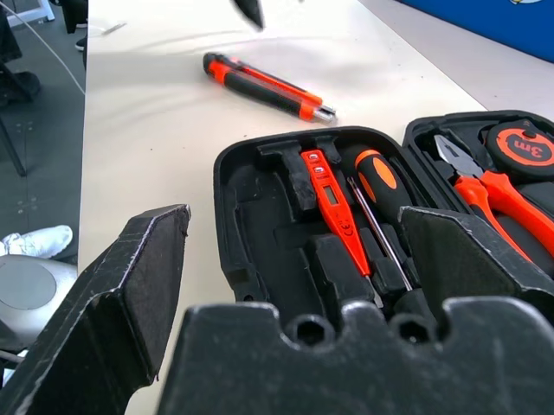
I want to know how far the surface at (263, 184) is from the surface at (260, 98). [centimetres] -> about 12.0 centimetres
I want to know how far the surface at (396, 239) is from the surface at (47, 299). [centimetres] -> about 33.2 centimetres
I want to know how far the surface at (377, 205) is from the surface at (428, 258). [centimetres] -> about 14.8 centimetres
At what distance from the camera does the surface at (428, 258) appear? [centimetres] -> about 8.9 centimetres
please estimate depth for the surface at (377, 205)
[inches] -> about 9.2 inches
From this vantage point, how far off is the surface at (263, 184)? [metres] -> about 0.249 metres
